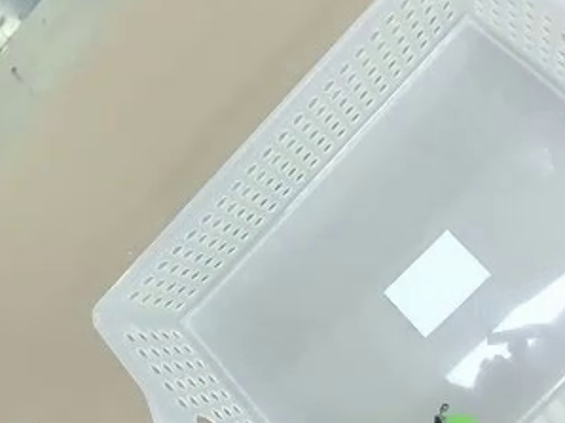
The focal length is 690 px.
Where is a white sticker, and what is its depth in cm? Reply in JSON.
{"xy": [442, 279], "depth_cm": 36.5}
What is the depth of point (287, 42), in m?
0.43
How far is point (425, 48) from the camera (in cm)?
38.1
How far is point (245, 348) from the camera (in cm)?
40.8
